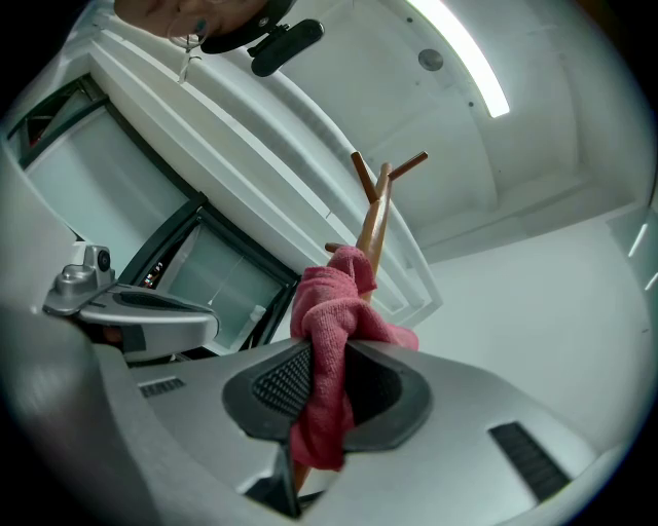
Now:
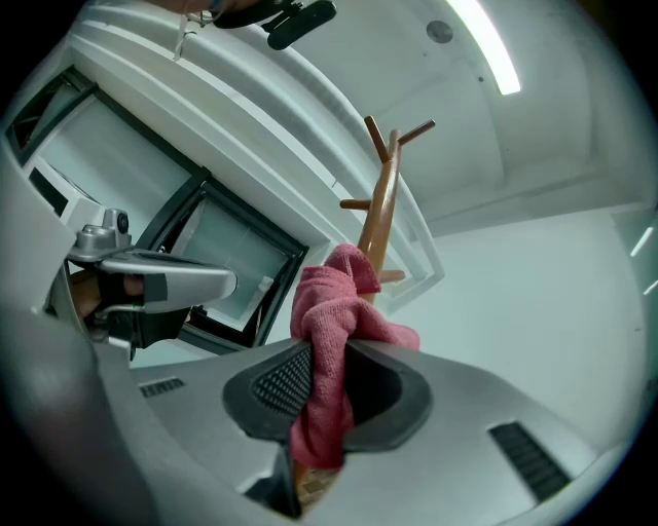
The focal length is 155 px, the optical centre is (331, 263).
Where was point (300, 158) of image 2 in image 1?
[295, 189]
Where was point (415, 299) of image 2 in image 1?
[413, 328]
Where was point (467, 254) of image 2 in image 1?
[464, 279]
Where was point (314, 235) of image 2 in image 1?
[307, 265]
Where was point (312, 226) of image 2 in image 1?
[305, 256]
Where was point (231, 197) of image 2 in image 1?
[226, 224]
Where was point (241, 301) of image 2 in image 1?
[231, 330]
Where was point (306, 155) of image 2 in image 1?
[301, 186]
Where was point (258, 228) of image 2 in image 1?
[252, 256]
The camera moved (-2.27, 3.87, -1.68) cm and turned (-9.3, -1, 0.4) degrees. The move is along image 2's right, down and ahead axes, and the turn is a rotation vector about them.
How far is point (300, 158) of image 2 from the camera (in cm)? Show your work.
In image 1: (295, 189)
Lens distortion: too large to triangulate
Depth: about 78.1 cm
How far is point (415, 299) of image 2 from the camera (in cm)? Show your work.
In image 1: (413, 328)
Lens distortion: too large to triangulate
Depth: about 141.9 cm
